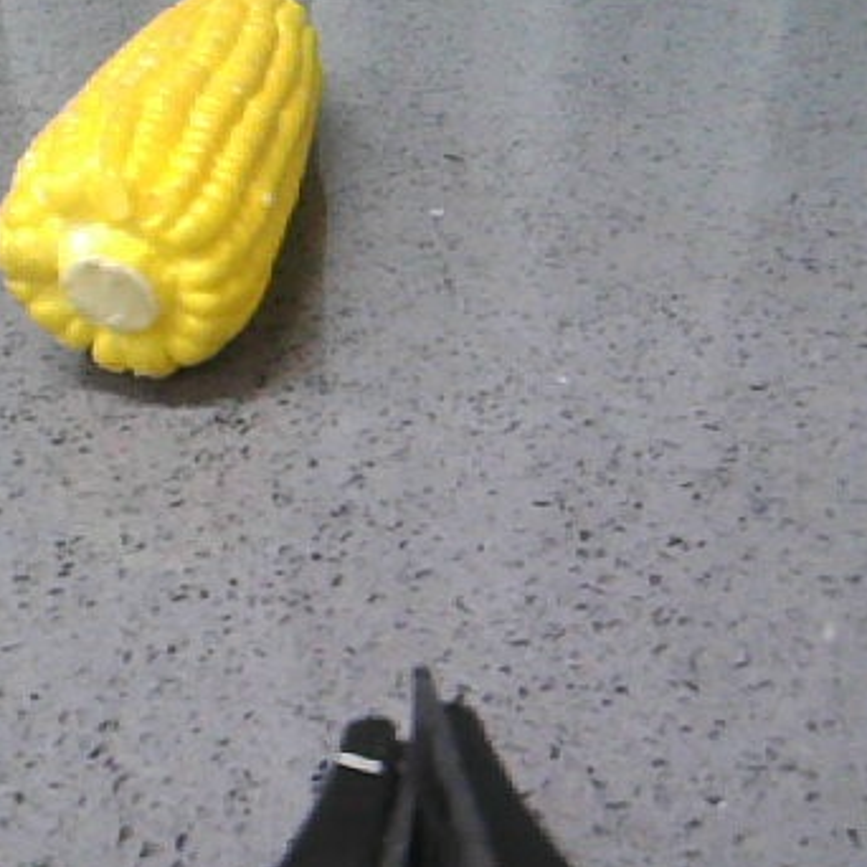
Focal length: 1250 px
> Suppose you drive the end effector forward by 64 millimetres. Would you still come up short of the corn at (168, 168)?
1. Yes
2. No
1.
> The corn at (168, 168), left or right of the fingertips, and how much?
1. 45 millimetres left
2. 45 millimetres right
1.
